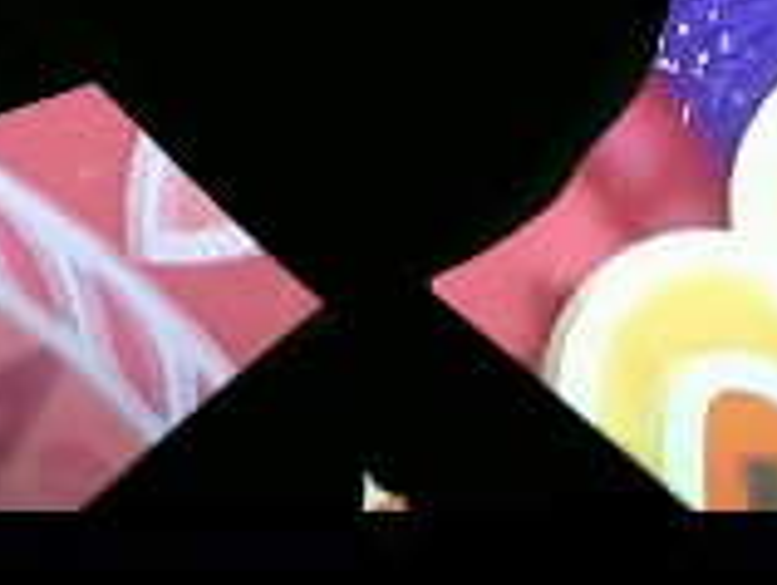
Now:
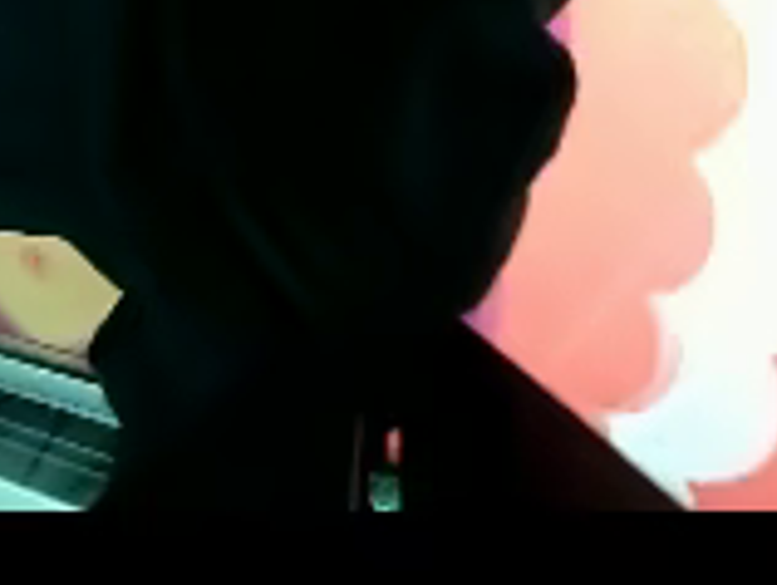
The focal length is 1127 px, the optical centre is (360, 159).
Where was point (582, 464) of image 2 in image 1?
on the gripper
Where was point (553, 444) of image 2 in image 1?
on the gripper
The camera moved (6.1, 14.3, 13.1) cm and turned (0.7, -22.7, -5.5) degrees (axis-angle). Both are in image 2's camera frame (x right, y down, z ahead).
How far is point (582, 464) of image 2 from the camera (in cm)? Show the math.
In image 1: it moves with the camera, so can't triangulate
Depth by eye ≈ 10.8 cm
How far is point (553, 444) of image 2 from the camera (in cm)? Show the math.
In image 1: it moves with the camera, so can't triangulate
Depth by eye ≈ 11.2 cm
